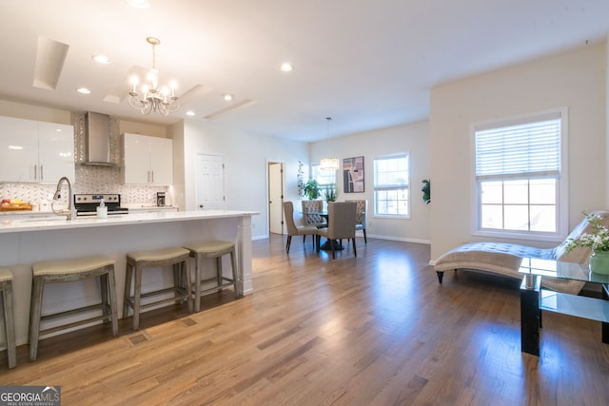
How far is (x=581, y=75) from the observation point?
307 centimetres

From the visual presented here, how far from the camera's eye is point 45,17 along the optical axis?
2391mm

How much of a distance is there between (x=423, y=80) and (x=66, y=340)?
475 centimetres

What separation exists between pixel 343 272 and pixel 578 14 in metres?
3.55

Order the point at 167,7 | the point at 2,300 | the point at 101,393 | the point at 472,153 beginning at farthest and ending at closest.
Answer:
the point at 472,153
the point at 167,7
the point at 2,300
the point at 101,393

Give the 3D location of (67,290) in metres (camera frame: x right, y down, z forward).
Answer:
(-1.92, 0.71, 2.26)

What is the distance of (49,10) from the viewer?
2.31 meters

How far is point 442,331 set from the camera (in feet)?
7.25

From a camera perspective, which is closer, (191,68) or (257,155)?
(191,68)

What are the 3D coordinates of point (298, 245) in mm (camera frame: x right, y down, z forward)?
(-134, 931, 6082)

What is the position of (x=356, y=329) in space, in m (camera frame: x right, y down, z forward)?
(0.42, 1.03, 2.27)

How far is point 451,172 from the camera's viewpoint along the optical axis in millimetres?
3977

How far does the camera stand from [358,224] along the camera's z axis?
5.95 meters

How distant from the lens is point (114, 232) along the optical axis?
8.16 ft

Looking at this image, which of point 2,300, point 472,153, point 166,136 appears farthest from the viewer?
point 166,136

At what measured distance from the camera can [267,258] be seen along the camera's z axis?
486 cm

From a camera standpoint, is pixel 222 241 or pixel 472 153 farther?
pixel 472 153

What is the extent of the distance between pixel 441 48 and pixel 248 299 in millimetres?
3383

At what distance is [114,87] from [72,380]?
12.4 feet

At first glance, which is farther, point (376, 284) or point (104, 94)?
point (104, 94)

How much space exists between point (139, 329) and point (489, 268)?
3.45 metres

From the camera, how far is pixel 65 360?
188 cm

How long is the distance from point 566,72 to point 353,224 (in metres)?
3.34
